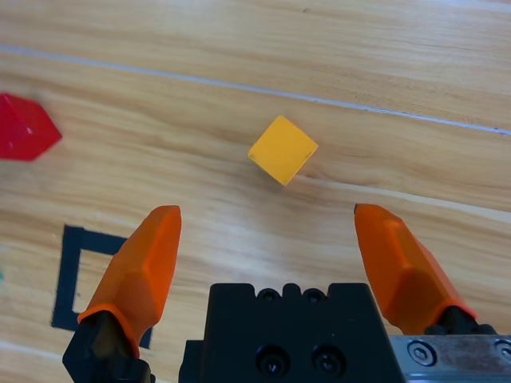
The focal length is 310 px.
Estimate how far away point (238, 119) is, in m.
0.275
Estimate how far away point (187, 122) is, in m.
0.279
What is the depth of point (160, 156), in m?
0.284
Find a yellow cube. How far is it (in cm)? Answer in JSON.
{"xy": [281, 150], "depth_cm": 23.6}
